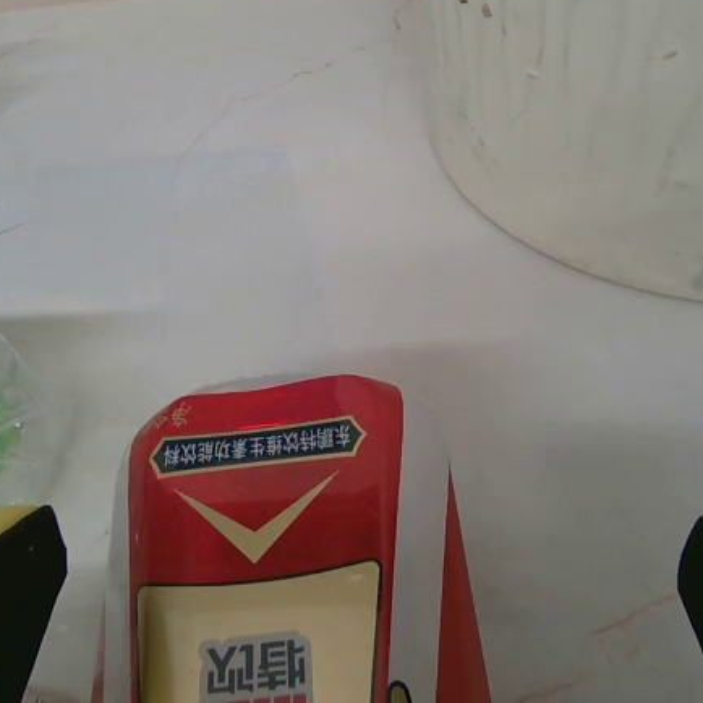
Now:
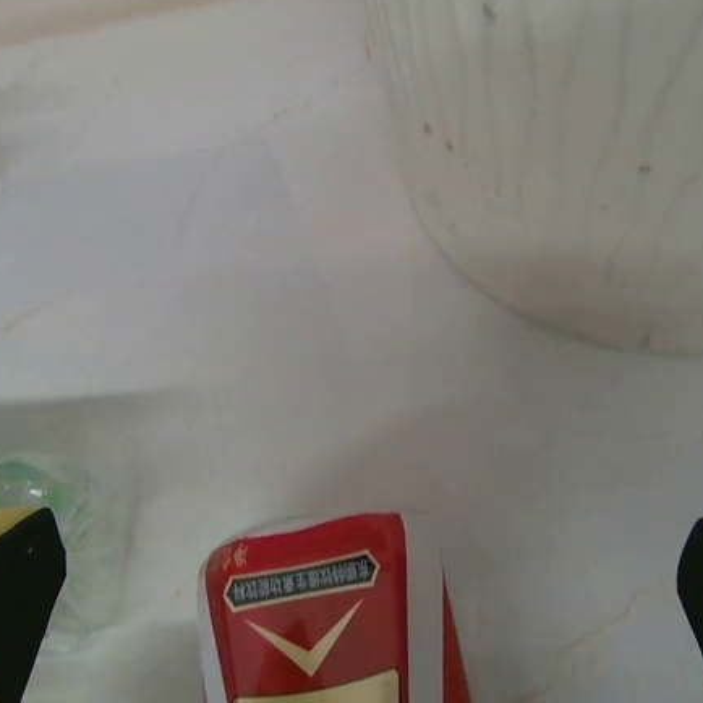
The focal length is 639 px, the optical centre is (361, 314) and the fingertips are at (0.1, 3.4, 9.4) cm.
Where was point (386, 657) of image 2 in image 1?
[364, 545]
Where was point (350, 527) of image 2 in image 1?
[331, 388]
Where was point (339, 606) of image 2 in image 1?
[304, 478]
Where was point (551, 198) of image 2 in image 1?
[605, 53]
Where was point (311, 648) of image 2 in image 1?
[259, 528]
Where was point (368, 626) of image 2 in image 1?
[342, 504]
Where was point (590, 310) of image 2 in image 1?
[636, 235]
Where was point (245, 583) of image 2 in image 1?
[181, 446]
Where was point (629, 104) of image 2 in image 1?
out of view
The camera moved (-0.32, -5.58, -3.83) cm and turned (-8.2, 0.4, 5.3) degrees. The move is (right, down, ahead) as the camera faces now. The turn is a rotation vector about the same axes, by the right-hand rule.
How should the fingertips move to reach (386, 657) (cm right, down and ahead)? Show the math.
Same point in image 1: (364, 545)
Lens distortion: small
With the camera's turn undone = (364, 545) rotated by (8.2, -0.4, -5.3) degrees = (376, 445)
Shift in y = 445 - 657 = -212 px
Pixels from centre = 445 - 314 = 131 px
Depth = (focal length * move down - pixels from centre * move ahead) / shift = (639 * (-5.58) - 131 * (-3.83)) / (-212) = (-3565.62 - (-501.73)) / (-212) = -3063.89 / (-212) = 14.5 cm
Right of the camera = (x - centre x) * depth / focal length = (386 - 361) * 14.5 / 639 = 0.6 cm
Down from the camera = (y - centre y) * depth / focal length = (657 - 314) * 14.5 / 639 = 7.8 cm
Offset = (right, down, depth) - fingertips = (0.6, 7.8, 14.5) - (0.1, 3.4, 9.4) = (0.5, 4.4, 5.1) cm
Between the fingers? no
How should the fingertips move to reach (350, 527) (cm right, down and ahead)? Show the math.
Same point in image 1: (331, 388)
Lens distortion: small
With the camera's turn undone = (331, 388) rotated by (8.2, -0.4, -5.3) degrees = (329, 299)
Shift in y = 299 - 527 = -228 px
Pixels from centre = 299 - 314 = -15 px
Depth = (focal length * move down - pixels from centre * move ahead) / shift = (639 * (-5.58) - (-15) * (-3.83)) / (-228) = (-3565.62 - 57.45) / (-228) = -3623.07 / (-228) = 15.9 cm
Right of the camera = (x - centre x) * depth / focal length = (350 - 361) * 15.9 / 639 = -0.3 cm
Down from the camera = (y - centre y) * depth / focal length = (527 - 314) * 15.9 / 639 = 5.3 cm
Offset = (right, down, depth) - fingertips = (-0.3, 5.3, 15.9) - (0.1, 3.4, 9.4) = (-0.4, 1.9, 6.5) cm
Between the fingers? no
